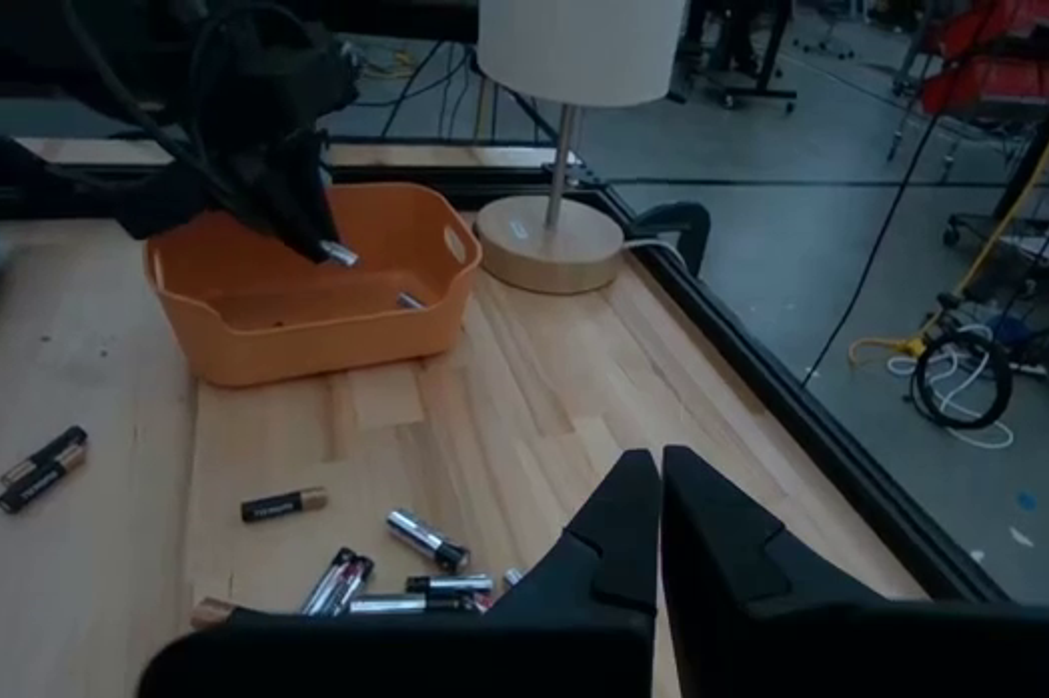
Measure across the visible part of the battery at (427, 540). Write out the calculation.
Actual size ≈ 5.1 cm
Edge pixels: (389, 515), (466, 565)
Size in the image = √((466 - 389)² + (565 - 515)²) = 92 px
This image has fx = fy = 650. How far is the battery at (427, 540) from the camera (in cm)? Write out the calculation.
Distance from the camera = focal length × actual size / size in the image = 650 × 5.1 / 92 = 36.0 cm
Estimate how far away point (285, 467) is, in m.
0.377
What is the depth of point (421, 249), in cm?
53.8
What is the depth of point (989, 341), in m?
1.939
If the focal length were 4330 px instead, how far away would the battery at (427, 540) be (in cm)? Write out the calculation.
Distance from the camera = focal length × actual size / size in the image = 4330 × 5.1 / 92 = 240.0 cm
